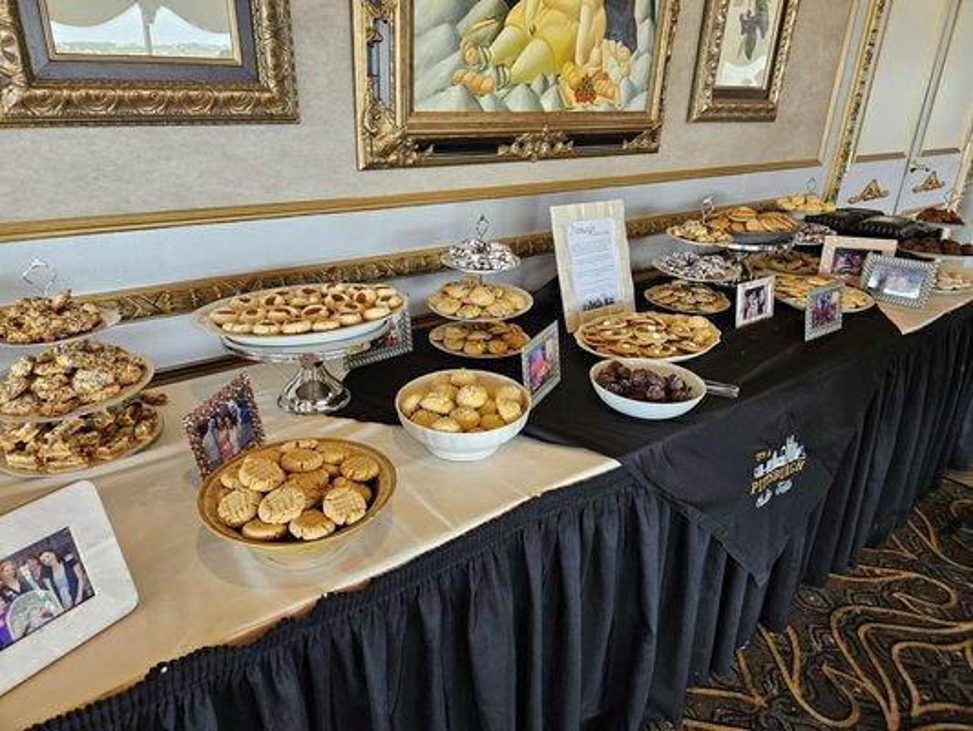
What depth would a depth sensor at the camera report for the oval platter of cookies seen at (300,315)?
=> 1.48 meters
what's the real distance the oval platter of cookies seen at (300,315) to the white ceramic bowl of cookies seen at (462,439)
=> 0.41 meters
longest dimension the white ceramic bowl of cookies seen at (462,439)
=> 0.23 meters
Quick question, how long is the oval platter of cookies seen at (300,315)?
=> 0.41 meters
